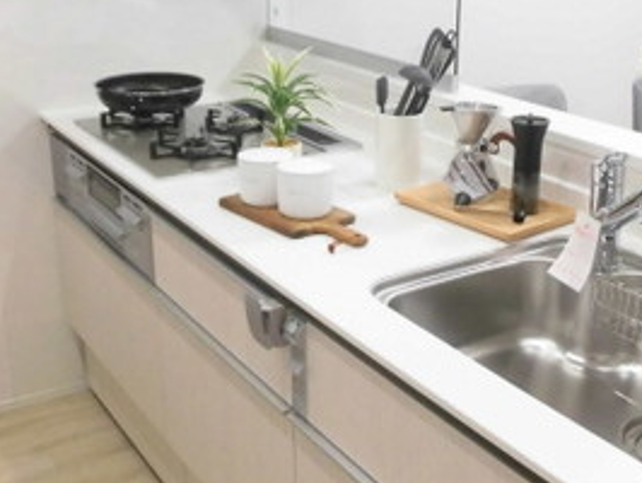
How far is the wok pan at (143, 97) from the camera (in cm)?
238.3
